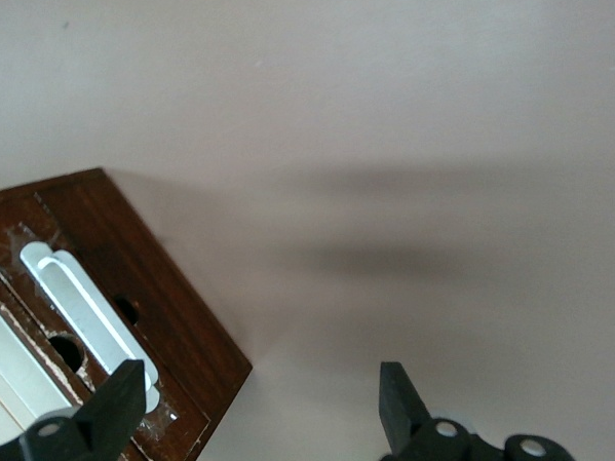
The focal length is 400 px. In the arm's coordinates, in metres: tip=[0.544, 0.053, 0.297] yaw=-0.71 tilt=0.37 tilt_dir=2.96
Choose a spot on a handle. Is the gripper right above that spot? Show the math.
Handle: at (56, 271)
Where the gripper would land: (365, 175)
Error right in the picture ≈ -0.277 m
Error up in the picture ≈ -0.075 m
Picture right, in the arm's axes = (cos(yaw), sin(yaw)) = (cos(-0.71), sin(-0.71)) = (0.758, -0.652)
Picture up, in the arm's axes = (-sin(yaw), cos(yaw)) = (0.652, 0.758)
Move = error right * picture right + error up * picture up = -0.277 * (0.758, -0.652) + (-0.075) * (0.652, 0.758) = (-0.259, 0.124) m
New position = tip + move = (0.544, 0.053) + (-0.259, 0.124) = (0.285, 0.177) m
Distance to move = sqrt((-0.259)^2 + 0.124^2) = 0.287 m
Lined up (within 0.02 m)? 0.287 >= 0.02, so no
